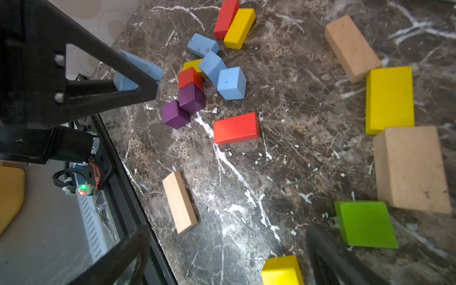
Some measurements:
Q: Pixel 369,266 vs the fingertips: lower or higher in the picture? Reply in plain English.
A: In the picture, pixel 369,266 appears lower than the fingertips.
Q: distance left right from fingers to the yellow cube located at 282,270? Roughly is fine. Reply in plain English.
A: Estimate: 47 mm to the right.
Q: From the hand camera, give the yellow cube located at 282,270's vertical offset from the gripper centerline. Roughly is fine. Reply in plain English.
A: I'd say 67 mm down.
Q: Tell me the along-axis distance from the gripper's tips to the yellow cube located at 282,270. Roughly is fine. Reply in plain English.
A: Around 15 mm forward.
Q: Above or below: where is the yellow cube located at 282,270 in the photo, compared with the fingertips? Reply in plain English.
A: In the photo, the yellow cube located at 282,270 is below the fingertips.
